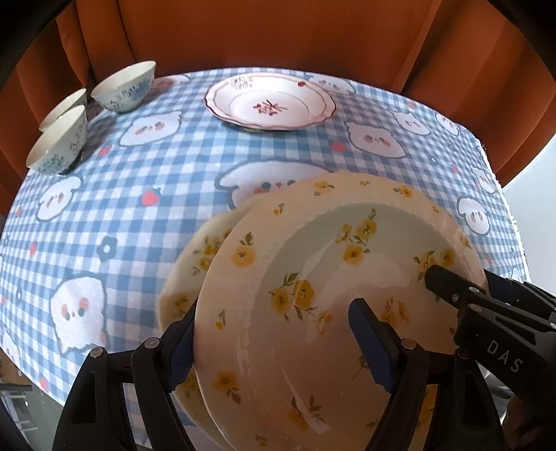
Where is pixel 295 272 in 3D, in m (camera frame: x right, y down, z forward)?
(0.008, 0.016, 0.113)

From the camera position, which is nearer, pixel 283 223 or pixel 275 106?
pixel 283 223

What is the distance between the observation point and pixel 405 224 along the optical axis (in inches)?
4.95

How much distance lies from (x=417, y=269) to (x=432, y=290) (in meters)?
0.019

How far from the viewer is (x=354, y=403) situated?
95 mm

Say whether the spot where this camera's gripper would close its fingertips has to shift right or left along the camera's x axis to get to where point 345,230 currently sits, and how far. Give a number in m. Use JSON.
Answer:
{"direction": "right", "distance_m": 0.039}

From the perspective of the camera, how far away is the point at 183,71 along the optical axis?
315 millimetres

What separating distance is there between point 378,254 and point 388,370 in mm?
83

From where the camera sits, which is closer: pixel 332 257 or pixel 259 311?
pixel 259 311

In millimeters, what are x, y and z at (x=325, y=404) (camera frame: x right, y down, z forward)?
(25, 92, 94)

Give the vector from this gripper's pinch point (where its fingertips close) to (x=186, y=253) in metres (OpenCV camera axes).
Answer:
(-0.063, -0.028, 0.004)

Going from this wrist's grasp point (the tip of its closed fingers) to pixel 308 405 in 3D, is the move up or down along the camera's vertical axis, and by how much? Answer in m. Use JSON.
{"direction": "down", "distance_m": 0.055}

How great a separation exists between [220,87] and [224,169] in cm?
15.0

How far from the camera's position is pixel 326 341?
0.112 metres

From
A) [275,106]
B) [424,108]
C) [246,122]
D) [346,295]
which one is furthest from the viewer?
[424,108]

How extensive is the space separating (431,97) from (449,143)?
13.6 cm

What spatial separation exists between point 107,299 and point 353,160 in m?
0.310

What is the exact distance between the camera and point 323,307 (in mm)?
118

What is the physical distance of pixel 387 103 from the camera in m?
0.347

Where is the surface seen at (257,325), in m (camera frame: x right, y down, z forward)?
(-0.010, 0.037, 0.091)

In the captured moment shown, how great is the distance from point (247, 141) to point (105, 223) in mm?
190

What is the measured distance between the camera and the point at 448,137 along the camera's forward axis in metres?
0.352

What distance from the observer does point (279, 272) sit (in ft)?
0.342

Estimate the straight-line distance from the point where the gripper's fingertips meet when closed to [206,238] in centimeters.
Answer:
6.4

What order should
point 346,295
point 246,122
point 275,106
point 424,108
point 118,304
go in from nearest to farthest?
point 346,295
point 118,304
point 246,122
point 275,106
point 424,108

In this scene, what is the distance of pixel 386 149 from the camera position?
26.9 cm
